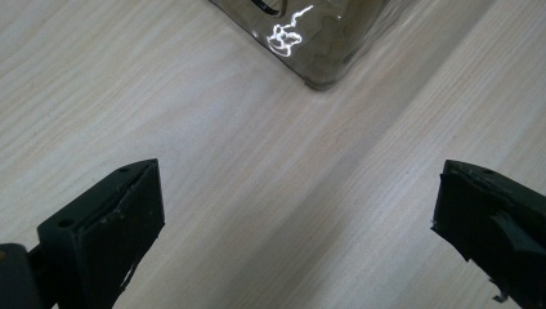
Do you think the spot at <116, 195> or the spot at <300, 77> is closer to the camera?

The spot at <116, 195>.

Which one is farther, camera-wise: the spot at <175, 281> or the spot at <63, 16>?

The spot at <63, 16>.

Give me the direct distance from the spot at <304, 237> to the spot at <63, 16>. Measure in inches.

7 inches.

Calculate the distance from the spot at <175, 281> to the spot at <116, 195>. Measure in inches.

3 inches.

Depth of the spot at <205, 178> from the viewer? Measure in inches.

6 inches.

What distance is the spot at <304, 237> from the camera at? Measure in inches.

5 inches.

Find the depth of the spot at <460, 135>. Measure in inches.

6 inches.

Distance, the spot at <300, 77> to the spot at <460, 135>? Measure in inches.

4 inches.

